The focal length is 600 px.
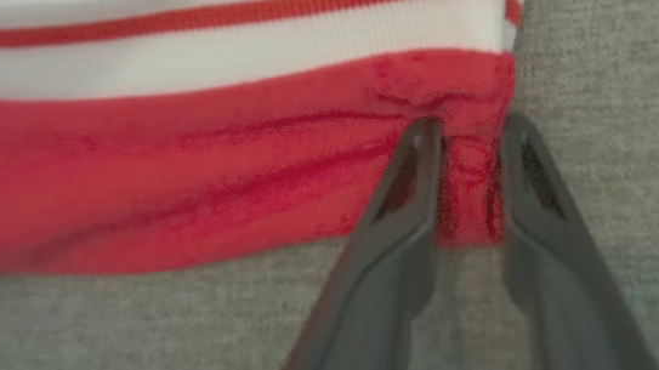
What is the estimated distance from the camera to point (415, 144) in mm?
87

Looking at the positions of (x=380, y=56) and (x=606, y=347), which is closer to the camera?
(x=606, y=347)

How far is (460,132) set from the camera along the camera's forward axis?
90 mm

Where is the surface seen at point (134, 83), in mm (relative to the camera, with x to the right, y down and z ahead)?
(-32, -17, 106)

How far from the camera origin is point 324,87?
9.6 cm

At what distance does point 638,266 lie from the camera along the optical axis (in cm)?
8.7

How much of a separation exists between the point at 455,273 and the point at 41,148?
0.073 meters

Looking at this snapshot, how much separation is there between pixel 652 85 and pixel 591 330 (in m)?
0.045

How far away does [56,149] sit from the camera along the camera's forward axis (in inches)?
4.38

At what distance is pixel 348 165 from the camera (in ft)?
0.321

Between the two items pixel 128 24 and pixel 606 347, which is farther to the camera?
pixel 128 24

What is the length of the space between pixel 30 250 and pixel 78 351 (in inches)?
0.74

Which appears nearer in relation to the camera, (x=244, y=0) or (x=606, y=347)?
(x=606, y=347)

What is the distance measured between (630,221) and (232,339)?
66 millimetres

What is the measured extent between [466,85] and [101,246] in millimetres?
67

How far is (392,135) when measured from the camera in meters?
0.094

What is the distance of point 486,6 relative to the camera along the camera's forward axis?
0.087 metres

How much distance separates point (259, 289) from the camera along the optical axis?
4.15 inches

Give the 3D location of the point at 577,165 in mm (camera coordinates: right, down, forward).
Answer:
(38, -3, 89)

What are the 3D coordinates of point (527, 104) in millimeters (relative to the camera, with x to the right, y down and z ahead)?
(31, -12, 92)
